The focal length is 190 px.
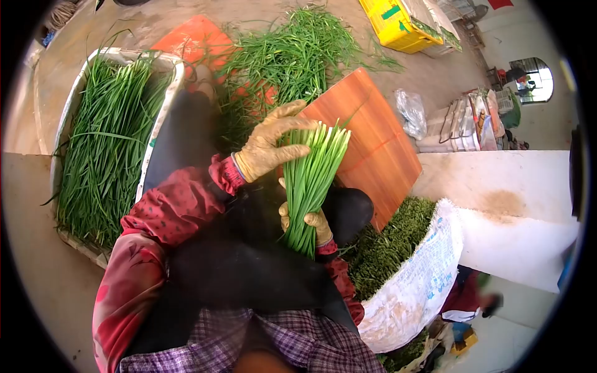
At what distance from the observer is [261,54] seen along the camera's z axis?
0.73 meters

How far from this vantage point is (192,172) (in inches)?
10.82

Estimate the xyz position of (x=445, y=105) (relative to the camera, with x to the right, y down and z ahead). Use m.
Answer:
(1.489, -0.692, 1.335)

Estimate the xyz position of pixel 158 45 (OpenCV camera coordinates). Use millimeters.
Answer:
(-699, -673, 625)

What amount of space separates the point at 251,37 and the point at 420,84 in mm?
1318

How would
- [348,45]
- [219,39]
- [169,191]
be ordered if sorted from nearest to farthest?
1. [169,191]
2. [219,39]
3. [348,45]

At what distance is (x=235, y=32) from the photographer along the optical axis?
2.451 ft

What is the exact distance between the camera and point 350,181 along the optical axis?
0.62 meters

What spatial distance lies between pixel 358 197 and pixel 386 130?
1.206 feet

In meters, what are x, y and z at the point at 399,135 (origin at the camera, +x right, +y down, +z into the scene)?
(0.426, -0.162, 0.675)

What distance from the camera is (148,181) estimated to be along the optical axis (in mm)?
351

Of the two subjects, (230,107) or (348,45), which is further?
(348,45)

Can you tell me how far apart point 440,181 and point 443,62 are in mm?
1827

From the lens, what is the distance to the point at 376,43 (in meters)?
1.04

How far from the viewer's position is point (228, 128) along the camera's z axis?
754mm

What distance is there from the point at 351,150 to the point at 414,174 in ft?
1.26

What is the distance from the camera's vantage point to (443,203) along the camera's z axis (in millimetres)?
619

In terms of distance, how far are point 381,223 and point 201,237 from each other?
2.153 ft

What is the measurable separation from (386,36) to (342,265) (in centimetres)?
147.3

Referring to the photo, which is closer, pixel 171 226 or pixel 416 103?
pixel 171 226

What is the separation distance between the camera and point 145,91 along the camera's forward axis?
1.298ft

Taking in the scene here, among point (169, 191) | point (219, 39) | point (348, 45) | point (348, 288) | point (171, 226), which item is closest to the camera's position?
point (171, 226)

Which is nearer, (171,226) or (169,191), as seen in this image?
(171,226)
